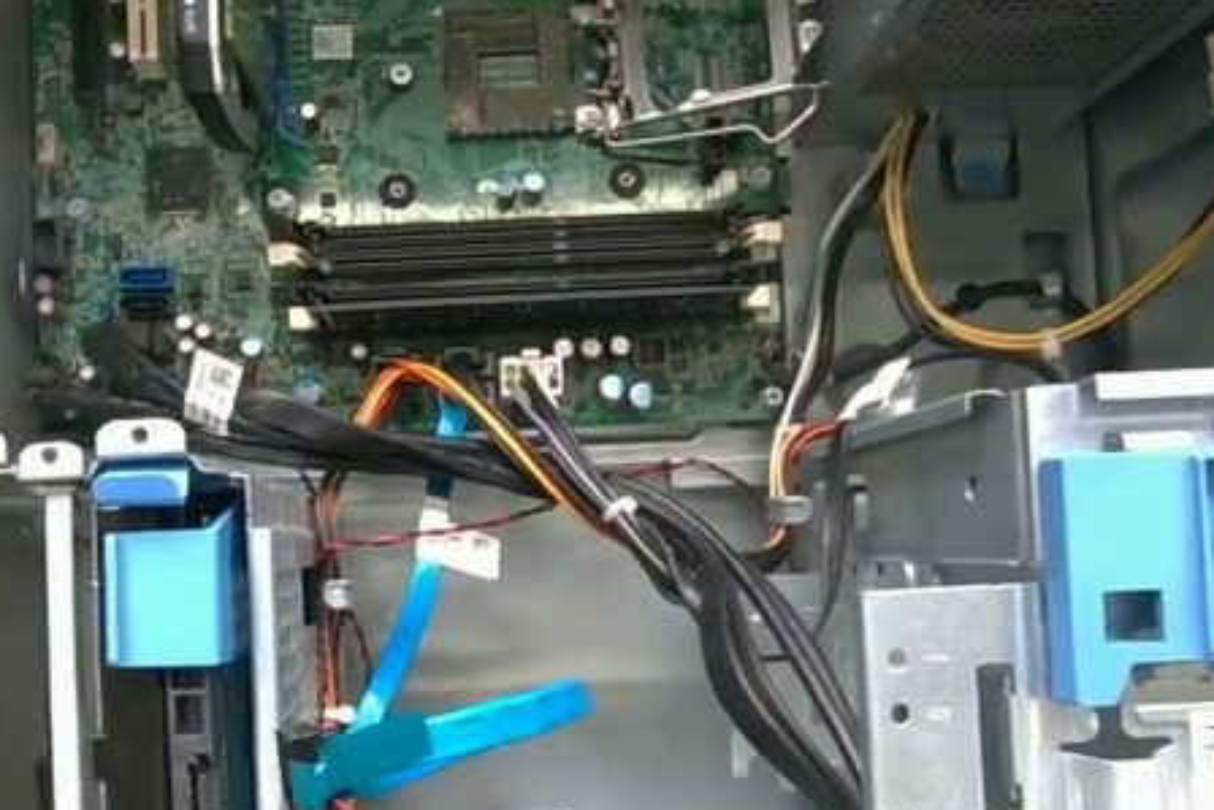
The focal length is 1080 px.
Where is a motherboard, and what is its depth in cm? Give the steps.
Position in the image: (337, 69)
Endpoints: (36, 140), (768, 140)
Size in pixels = 768 − 36 = 732 px
Actual size ≈ 23.8 cm
Distance = focal length × actual size / size in pixels = 1080 × 23.8 / 732 = 35.1 cm
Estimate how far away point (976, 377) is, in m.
0.334
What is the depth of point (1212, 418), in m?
0.198
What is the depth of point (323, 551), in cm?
29.1
